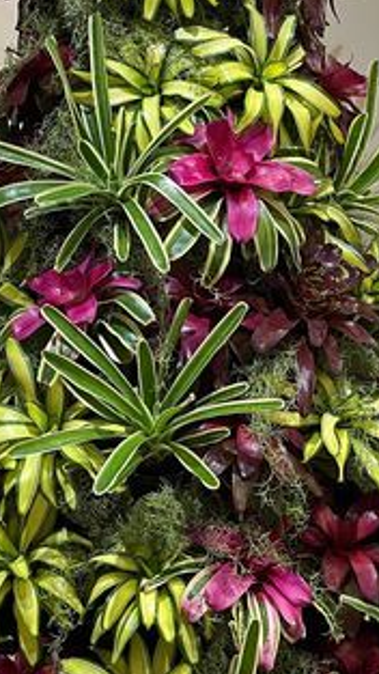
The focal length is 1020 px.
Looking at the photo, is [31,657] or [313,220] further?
[313,220]

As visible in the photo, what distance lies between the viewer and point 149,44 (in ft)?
6.15

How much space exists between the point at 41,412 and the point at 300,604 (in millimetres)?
553

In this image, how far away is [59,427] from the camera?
1.78m

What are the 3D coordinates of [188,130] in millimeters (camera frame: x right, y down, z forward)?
(-1, -368, 1810)

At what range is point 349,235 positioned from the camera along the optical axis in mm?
2022

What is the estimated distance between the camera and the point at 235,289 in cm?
185

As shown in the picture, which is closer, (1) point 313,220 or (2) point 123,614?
(2) point 123,614

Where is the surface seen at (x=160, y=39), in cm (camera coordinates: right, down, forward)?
(-5, -55, 188)

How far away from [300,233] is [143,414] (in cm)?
46

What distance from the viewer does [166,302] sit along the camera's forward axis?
1.82m

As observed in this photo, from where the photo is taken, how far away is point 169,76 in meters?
1.87

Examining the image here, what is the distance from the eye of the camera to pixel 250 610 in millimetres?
1678

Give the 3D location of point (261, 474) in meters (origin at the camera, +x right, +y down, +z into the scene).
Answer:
(0.13, 0.24, 1.76)

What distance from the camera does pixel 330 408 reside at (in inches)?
73.4

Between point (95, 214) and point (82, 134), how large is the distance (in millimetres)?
140

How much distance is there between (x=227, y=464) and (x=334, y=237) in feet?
1.77

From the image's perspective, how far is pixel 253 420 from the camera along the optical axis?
1.76m

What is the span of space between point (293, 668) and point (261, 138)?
95 cm

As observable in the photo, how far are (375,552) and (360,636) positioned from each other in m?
0.16
